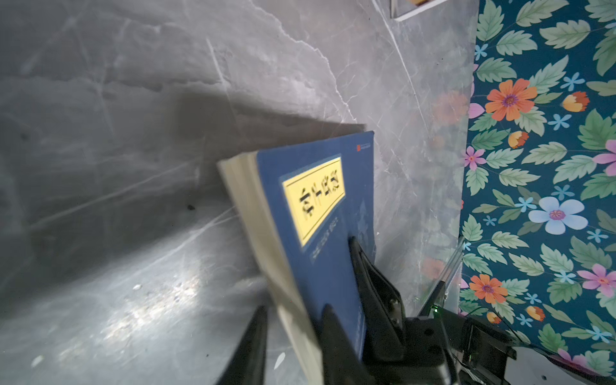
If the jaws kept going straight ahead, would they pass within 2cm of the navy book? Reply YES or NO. NO
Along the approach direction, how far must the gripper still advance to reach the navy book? The forward offset of the navy book from the gripper's fingertips along the approach axis is 3.6cm.
